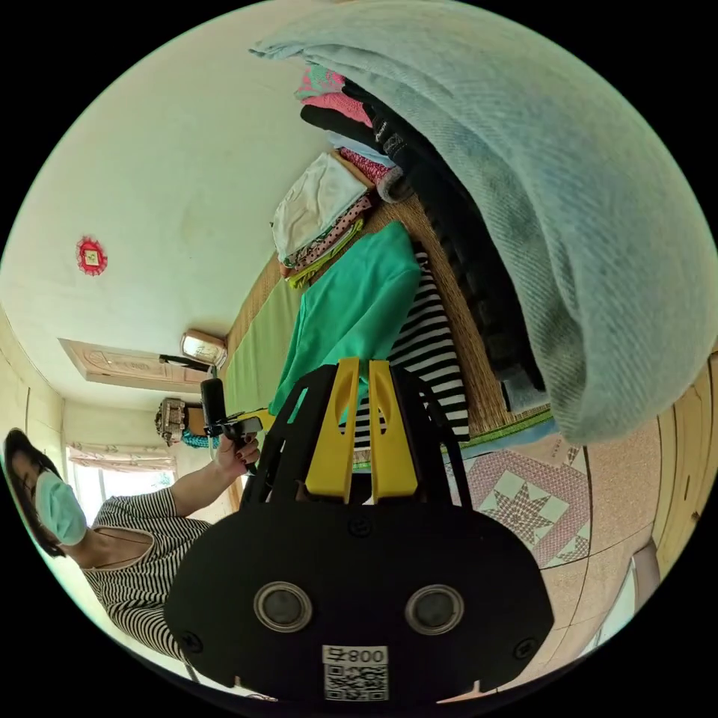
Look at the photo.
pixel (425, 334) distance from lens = 0.33 metres
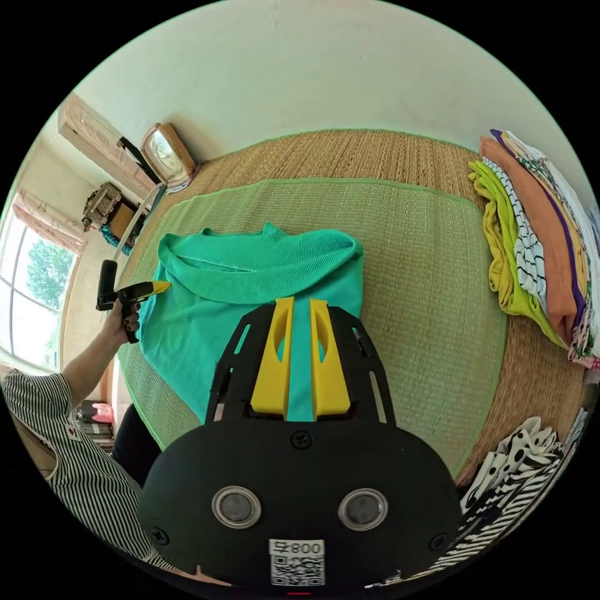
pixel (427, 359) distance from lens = 0.18 metres
